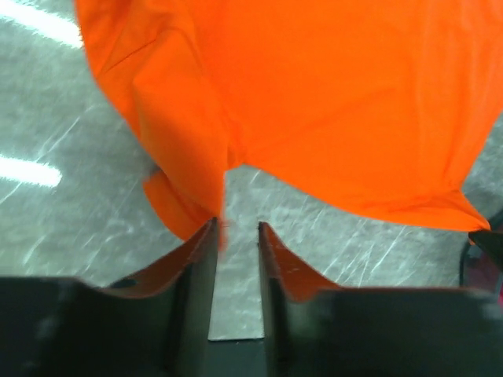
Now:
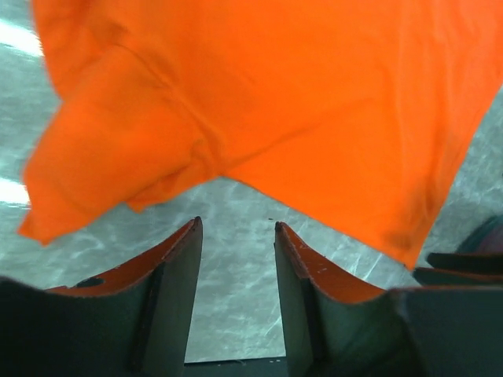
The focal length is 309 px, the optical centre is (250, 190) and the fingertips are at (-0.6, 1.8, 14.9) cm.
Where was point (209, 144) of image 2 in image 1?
[234, 135]
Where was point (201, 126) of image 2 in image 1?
[228, 117]
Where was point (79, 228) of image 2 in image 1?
[112, 213]
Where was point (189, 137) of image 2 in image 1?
[217, 129]
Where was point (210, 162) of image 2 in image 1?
[234, 153]
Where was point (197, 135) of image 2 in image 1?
[224, 128]
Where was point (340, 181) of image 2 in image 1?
[359, 170]
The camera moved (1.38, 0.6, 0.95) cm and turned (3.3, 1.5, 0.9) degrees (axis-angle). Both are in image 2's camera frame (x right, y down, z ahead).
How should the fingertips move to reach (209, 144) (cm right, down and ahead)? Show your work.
Same point in image 1: (234, 135)
Lens distortion: small
With the camera's turn undone = (234, 135) rotated by (-3.3, -1.5, -0.9) degrees = (225, 153)
Parallax in x = 225 - 209 = 16 px
Pixels from centre = 225 - 250 = -25 px
Depth = (focal length * move right - pixels from centre * move ahead) / parallax = (309 * 1.38 - (-25) * 0.95) / 16 = (426.42 - (-23.75)) / 16 = 450.17 / 16 = 28.1 cm
Right of the camera = (x - centre x) * depth / focal length = (209 - 250) * 28.1 / 309 = -3.7 cm
Down from the camera = (y - centre y) * depth / focal length = (144 - 190) * 28.1 / 309 = -4.2 cm
From the fingertips = (right, down, depth) - fingertips = (-3.7, -4.2, 28.1) - (-0.6, 1.8, 14.9) = (-3.1, -6.0, 13.2) cm
Would closing now pinch that exact spot? no
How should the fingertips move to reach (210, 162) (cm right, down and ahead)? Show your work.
Same point in image 1: (234, 153)
Lens distortion: small
With the camera's turn undone = (234, 153) rotated by (-3.3, -1.5, -0.9) degrees = (226, 171)
Parallax in x = 226 - 210 = 16 px
Pixels from centre = 226 - 250 = -24 px
Depth = (focal length * move right - pixels from centre * move ahead) / parallax = (309 * 1.38 - (-24) * 0.95) / 16 = (426.42 - (-22.8)) / 16 = 449.22 / 16 = 28.1 cm
Right of the camera = (x - centre x) * depth / focal length = (210 - 250) * 28.1 / 309 = -3.6 cm
Down from the camera = (y - centre y) * depth / focal length = (162 - 190) * 28.1 / 309 = -2.5 cm
From the fingertips = (right, down, depth) - fingertips = (-3.6, -2.5, 28.1) - (-0.6, 1.8, 14.9) = (-3.0, -4.3, 13.2) cm
Would closing now pinch that exact spot? no
